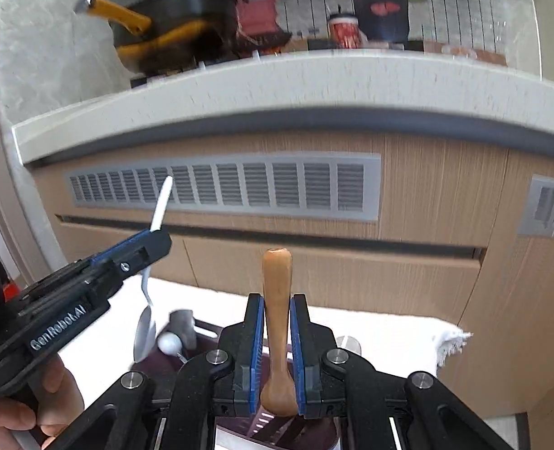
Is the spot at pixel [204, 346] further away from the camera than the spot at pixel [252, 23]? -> Nope
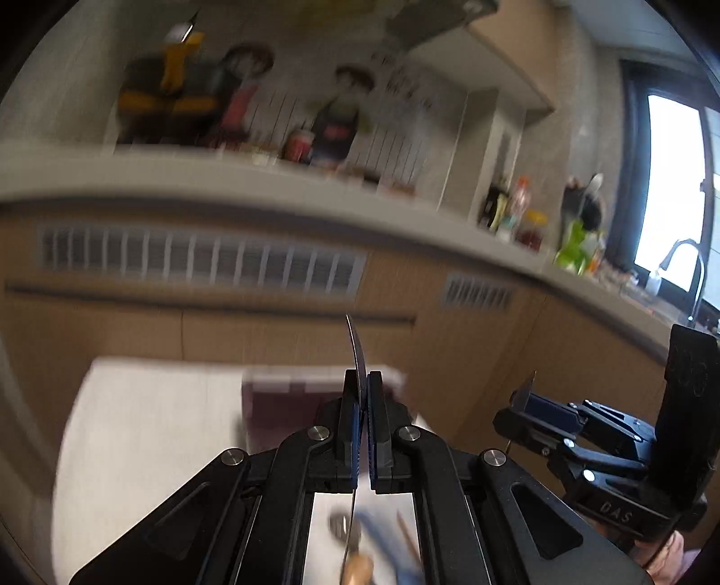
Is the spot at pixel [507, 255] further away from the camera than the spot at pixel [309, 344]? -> Yep
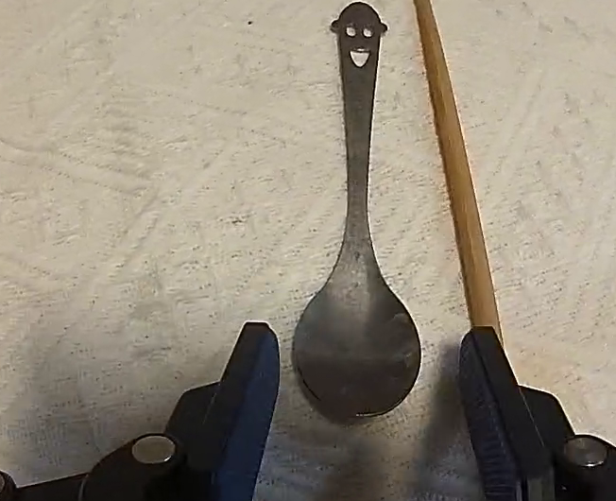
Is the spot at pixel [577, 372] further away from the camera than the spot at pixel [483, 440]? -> Yep
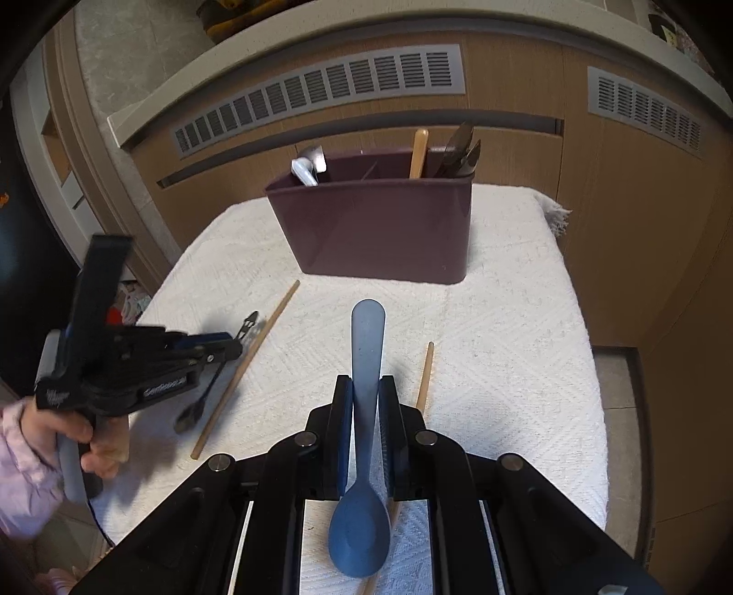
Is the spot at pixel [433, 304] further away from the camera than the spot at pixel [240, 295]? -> Nope
